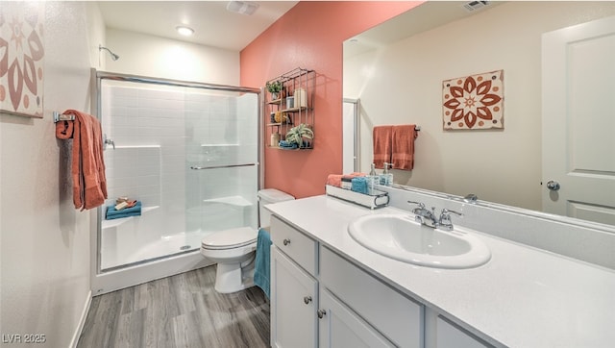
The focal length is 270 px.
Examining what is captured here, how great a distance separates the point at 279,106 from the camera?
2627mm

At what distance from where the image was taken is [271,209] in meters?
1.49

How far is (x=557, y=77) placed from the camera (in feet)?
2.98

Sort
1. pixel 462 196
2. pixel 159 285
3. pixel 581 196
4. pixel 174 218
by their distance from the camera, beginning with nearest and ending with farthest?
pixel 581 196 → pixel 462 196 → pixel 159 285 → pixel 174 218

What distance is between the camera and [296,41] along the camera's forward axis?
7.75 feet

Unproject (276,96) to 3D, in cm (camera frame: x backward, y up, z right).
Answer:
(-264, 76, -31)

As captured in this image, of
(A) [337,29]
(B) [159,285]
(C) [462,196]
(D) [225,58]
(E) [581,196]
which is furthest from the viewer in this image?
(D) [225,58]

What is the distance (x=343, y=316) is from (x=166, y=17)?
121 inches

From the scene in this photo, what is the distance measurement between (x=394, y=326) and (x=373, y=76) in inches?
53.2

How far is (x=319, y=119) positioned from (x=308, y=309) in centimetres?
140

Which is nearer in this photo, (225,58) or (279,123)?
(279,123)

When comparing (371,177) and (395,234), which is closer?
(395,234)

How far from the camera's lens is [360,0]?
1.70 meters

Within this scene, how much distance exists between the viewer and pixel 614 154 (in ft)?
2.67

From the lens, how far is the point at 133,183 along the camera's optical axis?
113 inches

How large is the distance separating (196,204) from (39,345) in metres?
1.99

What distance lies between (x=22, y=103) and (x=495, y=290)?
1473 millimetres

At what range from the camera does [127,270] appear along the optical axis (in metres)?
2.24

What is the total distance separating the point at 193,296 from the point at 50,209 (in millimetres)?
1264

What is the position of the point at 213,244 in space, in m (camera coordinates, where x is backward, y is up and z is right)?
(-2.08, -0.55, -0.73)

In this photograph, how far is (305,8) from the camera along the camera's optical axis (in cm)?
223

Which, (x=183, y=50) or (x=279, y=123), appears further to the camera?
(x=183, y=50)

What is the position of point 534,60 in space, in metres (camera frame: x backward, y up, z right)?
(-0.96, 0.41, 0.81)
